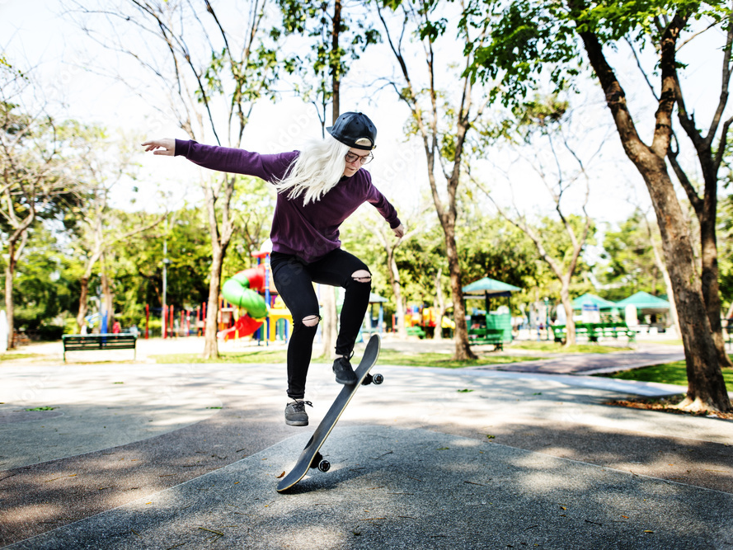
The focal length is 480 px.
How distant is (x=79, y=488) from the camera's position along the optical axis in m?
2.93

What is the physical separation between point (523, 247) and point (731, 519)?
34829 millimetres

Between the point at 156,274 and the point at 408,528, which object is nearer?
the point at 408,528

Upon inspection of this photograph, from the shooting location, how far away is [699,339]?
6.05m

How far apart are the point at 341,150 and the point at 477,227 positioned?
34.1 metres

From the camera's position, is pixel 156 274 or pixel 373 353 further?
pixel 156 274

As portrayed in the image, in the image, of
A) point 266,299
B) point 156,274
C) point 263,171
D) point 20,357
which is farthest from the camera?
point 156,274

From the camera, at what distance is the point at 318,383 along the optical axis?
8.81m

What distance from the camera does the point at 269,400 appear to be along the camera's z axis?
661 centimetres

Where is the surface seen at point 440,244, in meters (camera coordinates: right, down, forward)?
(5.21, -2.14, 34.01)

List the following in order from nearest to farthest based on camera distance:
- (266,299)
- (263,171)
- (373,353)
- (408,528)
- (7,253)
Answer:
(408,528) < (263,171) < (373,353) < (266,299) < (7,253)

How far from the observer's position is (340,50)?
11808mm

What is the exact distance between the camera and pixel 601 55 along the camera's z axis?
266 inches

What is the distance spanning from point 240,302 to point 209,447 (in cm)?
1809

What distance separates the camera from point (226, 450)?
390 cm

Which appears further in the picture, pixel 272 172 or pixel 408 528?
pixel 272 172

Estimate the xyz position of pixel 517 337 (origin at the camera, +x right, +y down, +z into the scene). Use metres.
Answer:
(9.83, 4.09, 31.56)

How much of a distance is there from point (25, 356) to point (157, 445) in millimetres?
14196

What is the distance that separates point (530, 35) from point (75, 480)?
23.8 ft

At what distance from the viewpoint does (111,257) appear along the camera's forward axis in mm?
28819

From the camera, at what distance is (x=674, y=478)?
3.23 metres

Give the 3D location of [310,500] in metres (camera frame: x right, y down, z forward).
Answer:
(-0.33, 1.31, 2.80)

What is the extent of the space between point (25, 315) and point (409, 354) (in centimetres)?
3649
